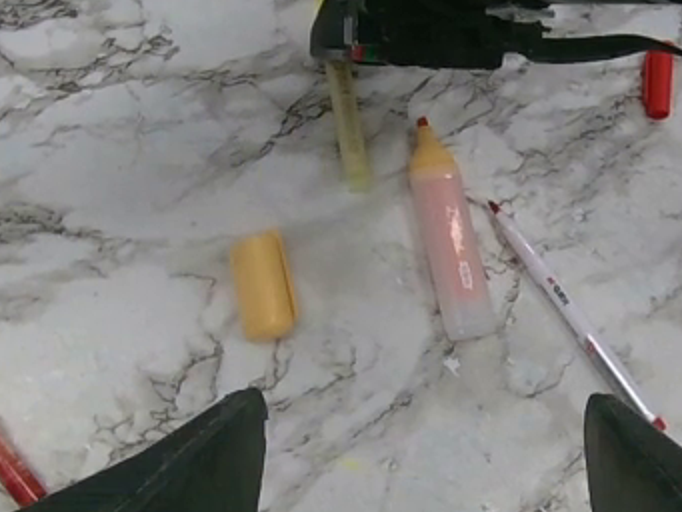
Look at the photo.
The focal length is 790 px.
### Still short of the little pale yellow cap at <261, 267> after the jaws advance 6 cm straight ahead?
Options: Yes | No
Yes

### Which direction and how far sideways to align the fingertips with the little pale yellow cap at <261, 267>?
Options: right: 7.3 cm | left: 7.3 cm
left: 7.3 cm

